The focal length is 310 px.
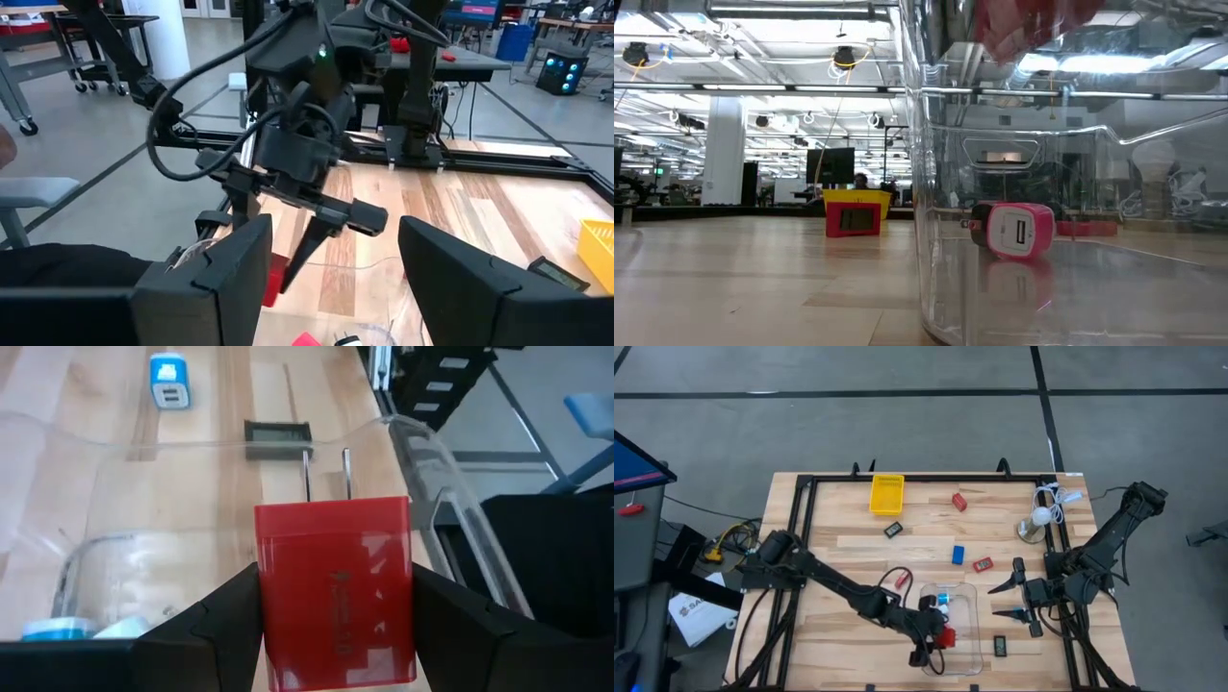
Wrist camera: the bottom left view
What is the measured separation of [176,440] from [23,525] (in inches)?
5.14

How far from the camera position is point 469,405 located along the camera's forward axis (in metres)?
1.978

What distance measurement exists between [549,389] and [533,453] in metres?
0.818

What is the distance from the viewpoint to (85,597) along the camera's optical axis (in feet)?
0.677

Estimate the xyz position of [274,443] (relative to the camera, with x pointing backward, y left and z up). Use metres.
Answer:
(-0.287, 0.032, 0.072)

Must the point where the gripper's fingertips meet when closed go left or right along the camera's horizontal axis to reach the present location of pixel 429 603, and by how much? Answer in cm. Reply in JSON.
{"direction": "right", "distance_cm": 2.2}

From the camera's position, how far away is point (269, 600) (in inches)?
3.49

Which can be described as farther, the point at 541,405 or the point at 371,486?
the point at 541,405

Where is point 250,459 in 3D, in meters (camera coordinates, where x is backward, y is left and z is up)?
(-0.290, 0.054, 0.058)

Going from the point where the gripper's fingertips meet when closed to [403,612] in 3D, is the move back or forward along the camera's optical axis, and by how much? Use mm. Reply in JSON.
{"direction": "back", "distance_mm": 20}

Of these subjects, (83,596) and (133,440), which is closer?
(83,596)

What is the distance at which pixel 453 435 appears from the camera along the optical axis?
178.5 centimetres

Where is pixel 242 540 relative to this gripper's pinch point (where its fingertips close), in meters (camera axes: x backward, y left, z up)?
(-0.138, 0.063, 0.004)

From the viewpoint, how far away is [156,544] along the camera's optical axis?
233mm

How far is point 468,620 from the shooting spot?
6.8 centimetres

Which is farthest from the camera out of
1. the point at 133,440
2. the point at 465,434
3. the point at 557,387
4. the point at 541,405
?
the point at 557,387

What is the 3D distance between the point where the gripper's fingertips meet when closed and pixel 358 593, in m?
0.021

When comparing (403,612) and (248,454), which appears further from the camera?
(248,454)

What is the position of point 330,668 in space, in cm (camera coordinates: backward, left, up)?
(-9.0, -0.6, -4.3)

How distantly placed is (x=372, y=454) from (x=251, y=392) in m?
0.146

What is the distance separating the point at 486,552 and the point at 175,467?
0.801 feet

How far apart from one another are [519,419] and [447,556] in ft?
7.361

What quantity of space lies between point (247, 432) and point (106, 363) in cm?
17.4

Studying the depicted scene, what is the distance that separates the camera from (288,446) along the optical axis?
0.289 metres

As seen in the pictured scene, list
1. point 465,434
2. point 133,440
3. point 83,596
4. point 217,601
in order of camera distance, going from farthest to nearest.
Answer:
point 465,434, point 133,440, point 83,596, point 217,601

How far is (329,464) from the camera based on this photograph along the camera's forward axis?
30.3 centimetres

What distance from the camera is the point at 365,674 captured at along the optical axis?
0.091 m
